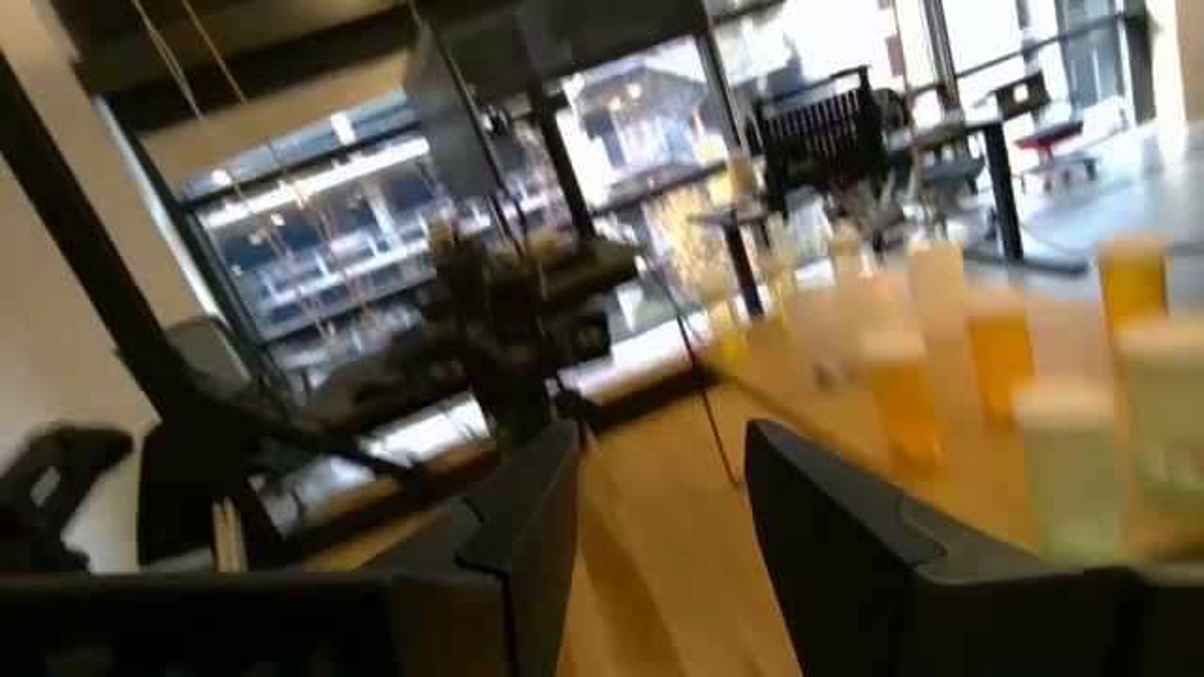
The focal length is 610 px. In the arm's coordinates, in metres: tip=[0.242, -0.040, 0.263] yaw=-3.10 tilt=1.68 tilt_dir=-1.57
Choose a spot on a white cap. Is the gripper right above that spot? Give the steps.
White cap: at (1067, 405)
Going straight down, the gripper lands: below the image
Error right in the image ≈ 0.116 m
Error up in the image ≈ 0.075 m
Image right, in the arm's axes = (cos(yaw), sin(yaw)) = (cos(-3.10), sin(-3.10)) = (-0.999, -0.042)
Image up, in the arm's axes = (-sin(yaw), cos(yaw)) = (0.042, -0.999)
Move = error right × image right + error up × image up = 0.116 × (-0.999, -0.042) + 0.075 × (0.042, -0.999) = (-0.113, -0.080) m
New position = tip + move = (0.242, -0.040) + (-0.113, -0.080) = (0.129, -0.120) m
Length of the move = √((-0.113)² + (-0.080)²) = 0.138 m
Lined up (within 0.02 m)? 0.138 ≥ 0.02, so no
